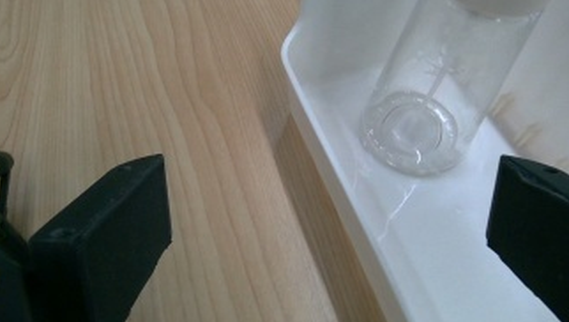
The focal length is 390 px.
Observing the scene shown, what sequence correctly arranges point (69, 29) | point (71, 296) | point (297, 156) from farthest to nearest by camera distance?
point (69, 29) > point (297, 156) > point (71, 296)

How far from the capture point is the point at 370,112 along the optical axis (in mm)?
216

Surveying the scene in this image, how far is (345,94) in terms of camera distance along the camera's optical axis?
249mm

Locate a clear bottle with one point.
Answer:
(428, 103)

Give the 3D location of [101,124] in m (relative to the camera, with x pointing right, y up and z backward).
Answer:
(-0.113, 0.023, -0.239)

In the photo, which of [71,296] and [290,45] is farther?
[290,45]

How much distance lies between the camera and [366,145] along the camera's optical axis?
22.5 centimetres

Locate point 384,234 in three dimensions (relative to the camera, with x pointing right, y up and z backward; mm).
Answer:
(53, -38, -202)

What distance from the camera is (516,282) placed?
190mm

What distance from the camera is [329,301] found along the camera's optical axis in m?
0.19

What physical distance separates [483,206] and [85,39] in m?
0.29

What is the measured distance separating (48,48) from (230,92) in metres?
0.14

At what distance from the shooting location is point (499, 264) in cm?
19.4

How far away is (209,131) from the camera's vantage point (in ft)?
0.78

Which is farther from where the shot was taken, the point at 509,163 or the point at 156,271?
the point at 156,271

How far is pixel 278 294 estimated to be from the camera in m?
0.19

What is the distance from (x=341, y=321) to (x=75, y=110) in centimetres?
20.2

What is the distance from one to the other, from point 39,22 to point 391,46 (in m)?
0.26
